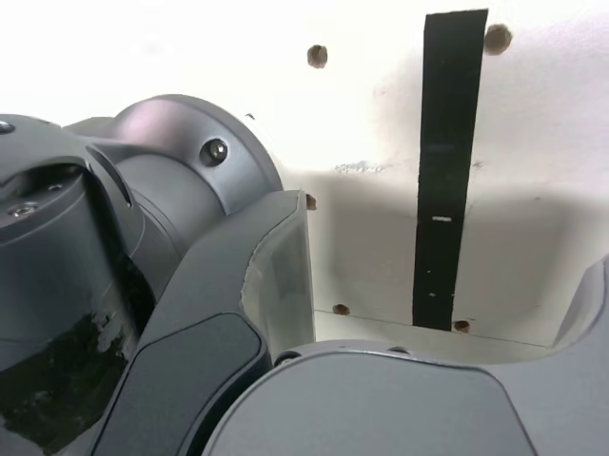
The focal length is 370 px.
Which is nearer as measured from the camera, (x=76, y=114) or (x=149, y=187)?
(x=149, y=187)

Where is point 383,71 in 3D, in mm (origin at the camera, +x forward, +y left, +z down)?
(142, -31, -60)

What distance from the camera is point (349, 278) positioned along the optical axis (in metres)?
0.200

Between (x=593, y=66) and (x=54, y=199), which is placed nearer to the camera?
(x=54, y=199)

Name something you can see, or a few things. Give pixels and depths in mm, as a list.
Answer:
- thin strip (445, 170): 154 mm

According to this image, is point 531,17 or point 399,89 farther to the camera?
point 399,89

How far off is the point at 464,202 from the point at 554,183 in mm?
33

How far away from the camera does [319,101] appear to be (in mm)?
156

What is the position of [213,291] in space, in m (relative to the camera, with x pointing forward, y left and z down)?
(0.080, 0.019, 0.014)

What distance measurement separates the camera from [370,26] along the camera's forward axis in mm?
136

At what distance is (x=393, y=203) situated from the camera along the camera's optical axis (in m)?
0.170

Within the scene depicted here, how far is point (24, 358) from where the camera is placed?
3.68 inches

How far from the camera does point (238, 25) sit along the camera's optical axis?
0.494 ft

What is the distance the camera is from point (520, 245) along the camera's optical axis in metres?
0.160

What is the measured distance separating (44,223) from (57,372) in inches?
1.71

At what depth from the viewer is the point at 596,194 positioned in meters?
0.140

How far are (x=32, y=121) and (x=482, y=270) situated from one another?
7.16 inches

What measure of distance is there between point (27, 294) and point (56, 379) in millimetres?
29
